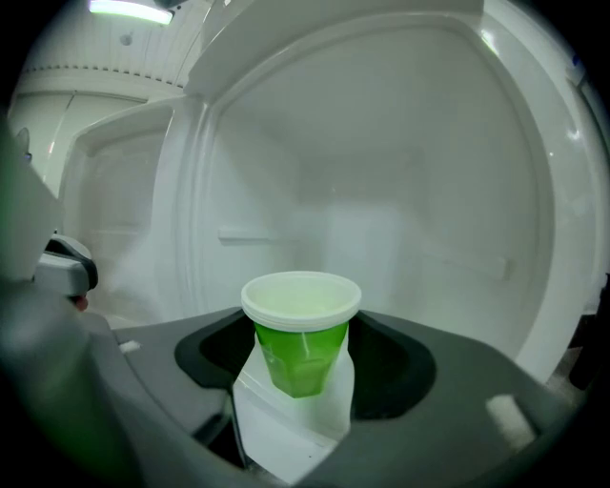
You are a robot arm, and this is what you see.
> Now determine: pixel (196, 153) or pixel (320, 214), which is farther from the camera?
Pixel (320, 214).
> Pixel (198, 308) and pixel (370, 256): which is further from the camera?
Pixel (370, 256).
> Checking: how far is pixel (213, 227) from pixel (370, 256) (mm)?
198 mm.
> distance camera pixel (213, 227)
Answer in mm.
142 mm.
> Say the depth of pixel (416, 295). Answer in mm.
148 mm.
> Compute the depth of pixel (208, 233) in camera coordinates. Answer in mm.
138 mm.
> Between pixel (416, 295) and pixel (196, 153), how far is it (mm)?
310 mm.
